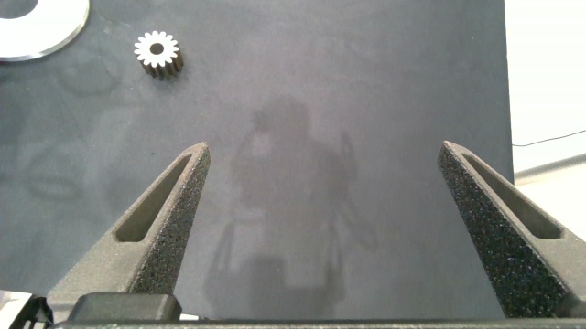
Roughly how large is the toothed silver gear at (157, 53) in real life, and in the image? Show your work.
True span ≈ 4.3 cm
Endpoints: (151, 34), (165, 76)
Span in the image = √((165 − 151)² + (76 − 34)²) = 44 px
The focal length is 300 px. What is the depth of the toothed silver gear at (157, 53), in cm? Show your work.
Distance = focal length × true span / span in the image = 300 × 4.3 / 44 = 29.3 cm
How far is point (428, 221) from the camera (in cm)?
32.5
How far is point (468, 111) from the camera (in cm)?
37.0
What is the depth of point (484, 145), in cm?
36.0
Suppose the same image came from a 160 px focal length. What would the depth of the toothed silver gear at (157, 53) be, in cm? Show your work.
Distance = focal length × true span / span in the image = 160 × 4.3 / 44 = 15.6 cm
